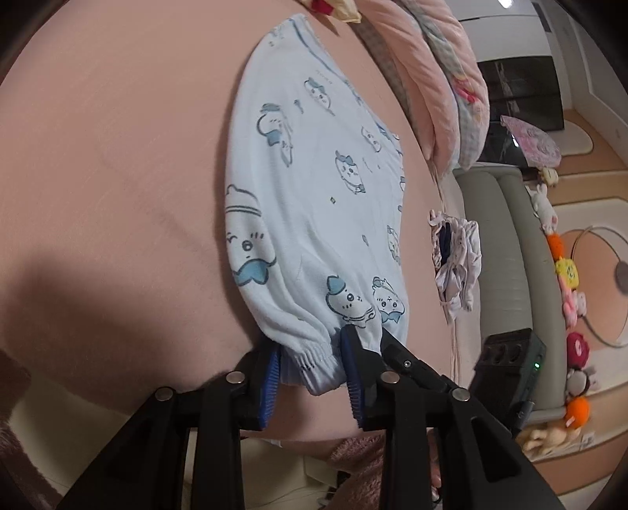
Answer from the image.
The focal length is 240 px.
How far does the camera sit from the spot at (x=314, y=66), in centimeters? 18.7 cm
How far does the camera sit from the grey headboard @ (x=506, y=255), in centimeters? 93.6 cm
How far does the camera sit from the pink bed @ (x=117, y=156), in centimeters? 6.6 cm
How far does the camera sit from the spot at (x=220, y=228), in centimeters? 10.5 cm
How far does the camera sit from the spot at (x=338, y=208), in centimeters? 17.8 cm
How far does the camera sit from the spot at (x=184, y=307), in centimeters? 8.7 cm
